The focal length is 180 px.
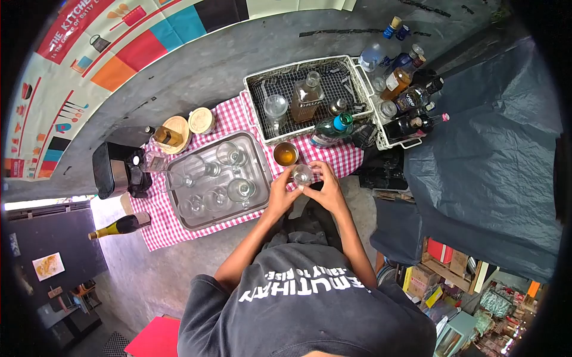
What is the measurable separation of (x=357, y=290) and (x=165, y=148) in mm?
771

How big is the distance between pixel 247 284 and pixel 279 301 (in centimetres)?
10.6

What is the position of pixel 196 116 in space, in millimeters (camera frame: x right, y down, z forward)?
(-339, -238, 602)

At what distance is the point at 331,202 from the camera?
1.369ft

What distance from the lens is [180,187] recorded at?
2.125 feet

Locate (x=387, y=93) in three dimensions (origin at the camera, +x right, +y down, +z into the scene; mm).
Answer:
(408, -348, 603)

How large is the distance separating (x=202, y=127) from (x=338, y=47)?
1.891 feet

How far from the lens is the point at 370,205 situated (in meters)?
1.420

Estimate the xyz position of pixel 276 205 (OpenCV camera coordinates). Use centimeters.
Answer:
(-2.7, 6.6, 45.8)

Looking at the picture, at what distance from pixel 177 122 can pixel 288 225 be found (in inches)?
23.05

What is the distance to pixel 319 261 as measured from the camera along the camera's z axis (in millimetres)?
326

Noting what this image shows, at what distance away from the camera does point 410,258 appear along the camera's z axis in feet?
2.861

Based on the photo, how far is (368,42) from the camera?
48.9cm

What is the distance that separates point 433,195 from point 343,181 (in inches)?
30.98

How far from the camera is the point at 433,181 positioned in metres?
0.637

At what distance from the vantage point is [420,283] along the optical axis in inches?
30.62

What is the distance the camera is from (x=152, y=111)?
1.627 feet

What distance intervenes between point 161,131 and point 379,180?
112.4cm
